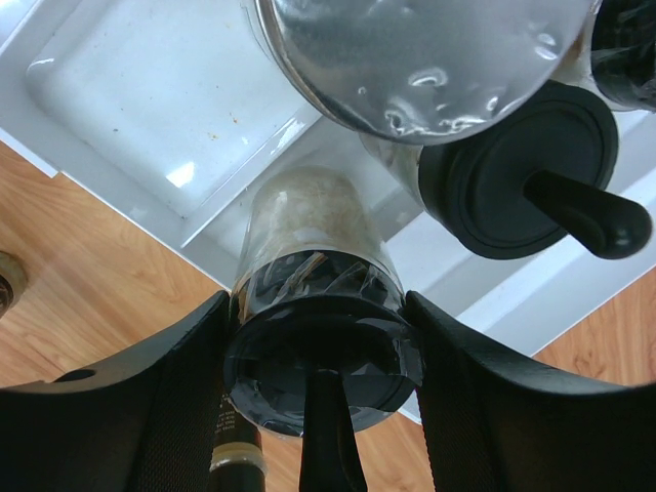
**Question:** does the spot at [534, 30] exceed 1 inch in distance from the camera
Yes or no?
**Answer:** Yes.

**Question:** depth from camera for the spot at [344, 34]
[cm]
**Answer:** Estimated at 6.0 centimeters.

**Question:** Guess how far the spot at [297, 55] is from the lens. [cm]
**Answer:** 6.1 centimeters or so.

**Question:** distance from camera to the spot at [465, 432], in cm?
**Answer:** Its depth is about 8.3 centimeters.

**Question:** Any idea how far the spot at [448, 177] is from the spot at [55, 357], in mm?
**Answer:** About 276 millimeters, straight-line.

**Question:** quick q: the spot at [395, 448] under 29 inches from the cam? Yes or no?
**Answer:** Yes.

